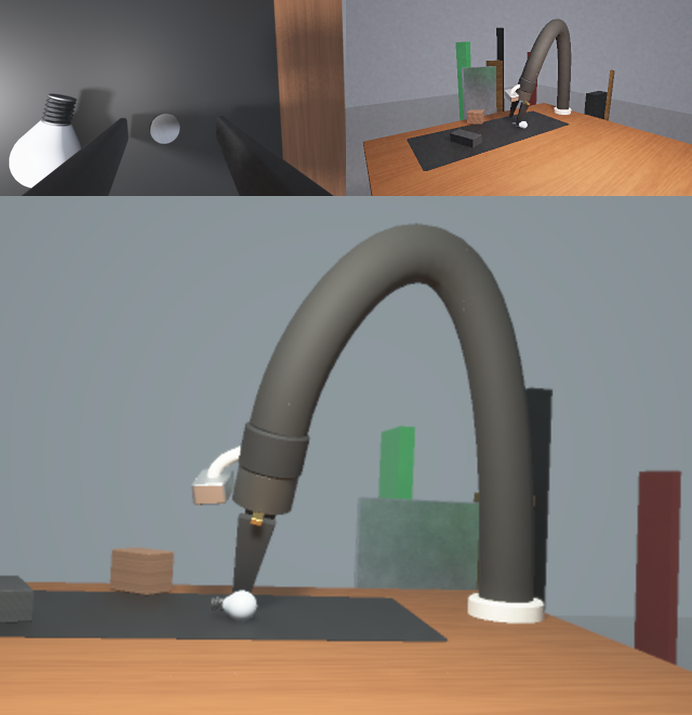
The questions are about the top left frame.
For the log: distance between the coin near 164,128 and the bulb near 45,142, in millimeters? Answer in JSON. -> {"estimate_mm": 69}
Which is further off, the bulb near 45,142 or the coin near 164,128? Answer in JSON. -> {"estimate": "coin"}
Does point 192,85 lie beyond 320 millimetres of the camera? Answer in JSON. -> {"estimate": false}
Point 329,41 vs point 119,102: is the first one farther from the camera? Answer in JSON. -> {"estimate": true}
